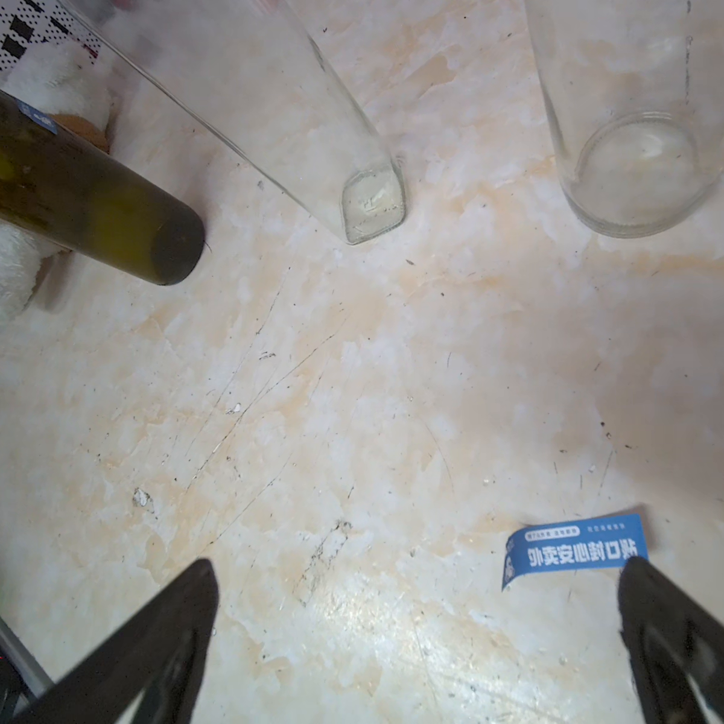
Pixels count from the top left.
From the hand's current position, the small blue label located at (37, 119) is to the left.
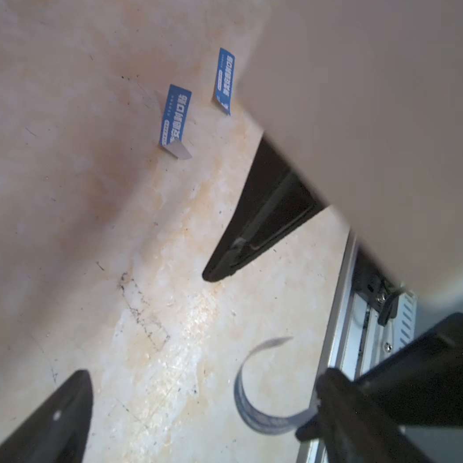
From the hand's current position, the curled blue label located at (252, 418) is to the right.
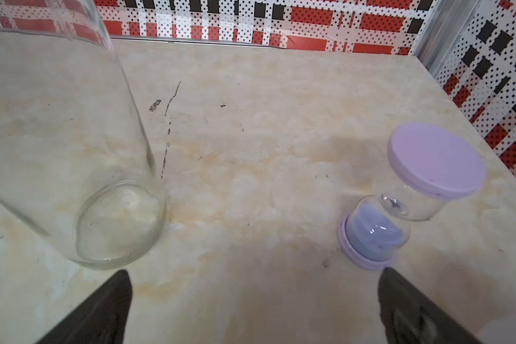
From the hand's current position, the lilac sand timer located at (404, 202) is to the right.
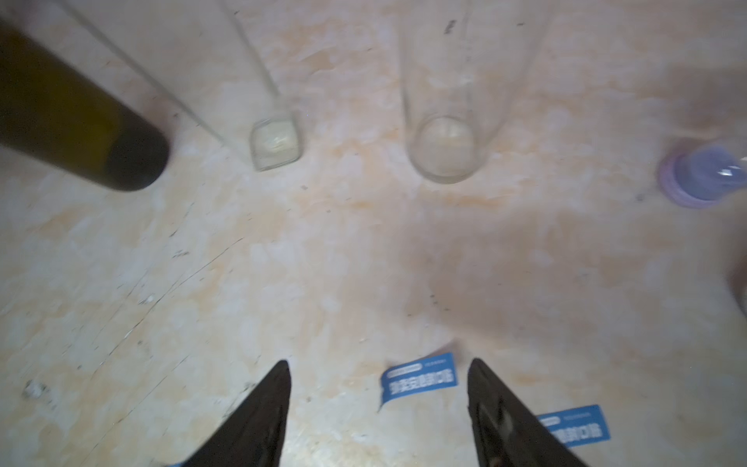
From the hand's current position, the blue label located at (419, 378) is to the right.
